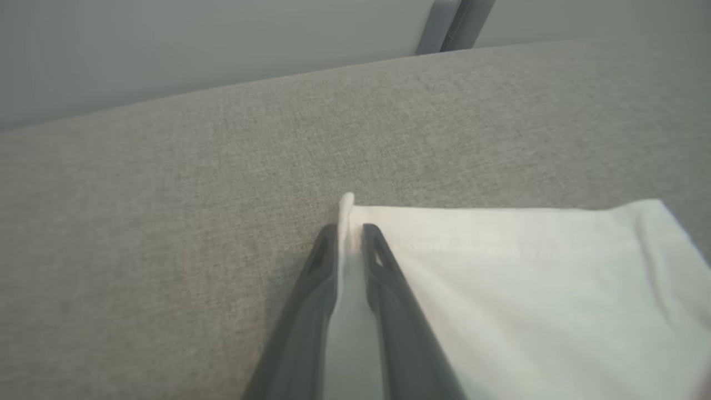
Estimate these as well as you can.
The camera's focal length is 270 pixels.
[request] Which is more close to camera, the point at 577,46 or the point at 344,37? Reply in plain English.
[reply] The point at 577,46 is nearer the lens.
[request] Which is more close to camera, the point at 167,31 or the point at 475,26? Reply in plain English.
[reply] The point at 167,31 is nearer the lens.
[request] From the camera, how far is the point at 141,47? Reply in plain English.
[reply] Roughly 0.305 m.
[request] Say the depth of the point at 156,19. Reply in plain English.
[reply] 0.287 m or so.
